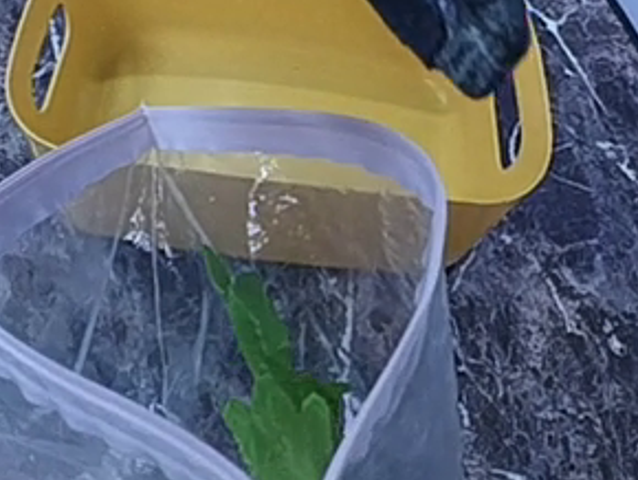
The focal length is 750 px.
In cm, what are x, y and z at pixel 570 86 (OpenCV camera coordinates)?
(21.5, -13.3, 61.5)

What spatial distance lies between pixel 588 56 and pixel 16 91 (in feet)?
1.597

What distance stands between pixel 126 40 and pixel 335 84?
0.159 metres

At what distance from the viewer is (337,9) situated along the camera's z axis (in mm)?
534

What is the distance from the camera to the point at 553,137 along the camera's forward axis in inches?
22.91

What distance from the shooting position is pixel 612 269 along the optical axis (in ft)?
1.740

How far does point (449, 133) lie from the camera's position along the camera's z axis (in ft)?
1.822

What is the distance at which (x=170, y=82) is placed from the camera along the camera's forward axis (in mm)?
538

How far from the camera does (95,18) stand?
49.5 cm

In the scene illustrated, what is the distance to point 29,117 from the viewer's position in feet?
1.327

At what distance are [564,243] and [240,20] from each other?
28.8cm

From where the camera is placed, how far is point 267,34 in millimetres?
552

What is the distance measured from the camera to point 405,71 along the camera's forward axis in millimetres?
568

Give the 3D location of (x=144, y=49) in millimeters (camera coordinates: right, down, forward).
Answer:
(-129, -142, 537)

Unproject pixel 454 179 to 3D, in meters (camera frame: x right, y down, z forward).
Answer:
(0.097, -0.044, 0.534)

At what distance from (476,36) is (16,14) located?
56.3 centimetres

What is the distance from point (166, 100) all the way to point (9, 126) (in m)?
0.114
